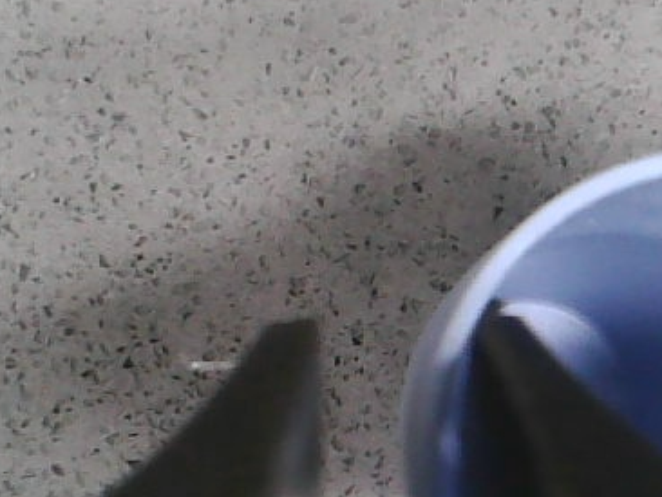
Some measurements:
Prompt: For this photo, is the spot at pixel (18, 244) or the spot at pixel (163, 472) closer to the camera? Format: JSON
Response: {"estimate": "spot at pixel (163, 472)"}

Prompt: How far from the camera would you say the spot at pixel (340, 138) is? In millimeters, please. Format: JSON
Response: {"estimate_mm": 214}

Prompt: Is the spot at pixel (478, 356) in front of the spot at pixel (53, 172), as seen from the camera? Format: JSON
Response: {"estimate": true}

Prompt: Checking: how far is the spot at pixel (534, 266) from my camera right now? In millimeters, please. Format: JSON
Response: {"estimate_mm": 176}

Prompt: Depth reading at the spot at pixel (427, 375)? In millimeters, please. Format: JSON
Response: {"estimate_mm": 114}

Prompt: Estimate the real-world distance between the spot at pixel (163, 472) and the spot at pixel (340, 138). In millimeters, please. Format: JSON
Response: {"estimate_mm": 140}

Prompt: How far off is the spot at pixel (53, 172) from the spot at pixel (478, 356)? In millimeters, please. Format: JSON
Response: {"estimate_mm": 134}

Prompt: Checking: how far is the spot at pixel (427, 375) from the spot at pixel (18, 244)? In millimeters, please. Format: JSON
Response: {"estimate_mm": 127}

